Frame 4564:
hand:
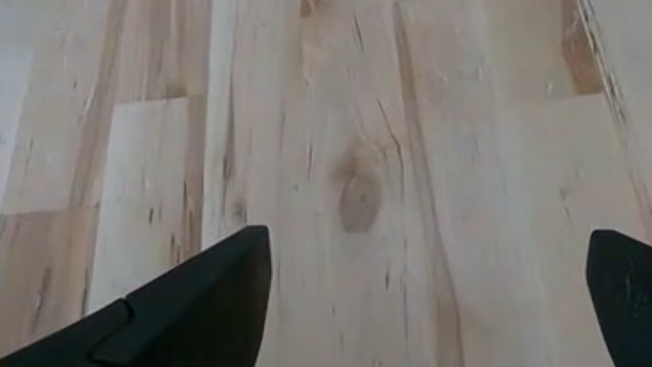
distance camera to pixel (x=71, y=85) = 27.9 cm.
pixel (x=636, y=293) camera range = 8.6 cm.
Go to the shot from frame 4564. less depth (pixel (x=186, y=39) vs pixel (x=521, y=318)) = Pixel (x=521, y=318).
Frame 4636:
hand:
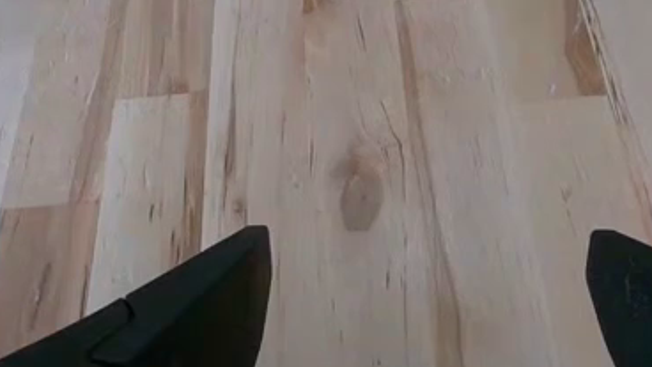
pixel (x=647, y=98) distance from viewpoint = 23.6 cm.
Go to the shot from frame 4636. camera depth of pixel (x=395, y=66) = 25.9 cm.
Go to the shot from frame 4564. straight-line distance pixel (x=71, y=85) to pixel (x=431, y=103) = 16.9 cm.
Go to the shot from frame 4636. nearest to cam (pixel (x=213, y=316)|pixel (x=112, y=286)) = Pixel (x=213, y=316).
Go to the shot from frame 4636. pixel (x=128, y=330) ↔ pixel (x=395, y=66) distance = 20.9 cm.
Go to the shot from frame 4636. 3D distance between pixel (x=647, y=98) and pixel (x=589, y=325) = 10.4 cm.
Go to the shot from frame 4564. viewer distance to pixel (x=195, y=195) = 24.7 cm.
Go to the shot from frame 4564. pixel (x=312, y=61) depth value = 26.6 cm.
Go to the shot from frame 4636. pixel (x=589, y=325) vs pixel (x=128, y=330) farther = Pixel (x=589, y=325).
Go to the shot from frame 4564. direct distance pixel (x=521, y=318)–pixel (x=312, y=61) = 14.4 cm.
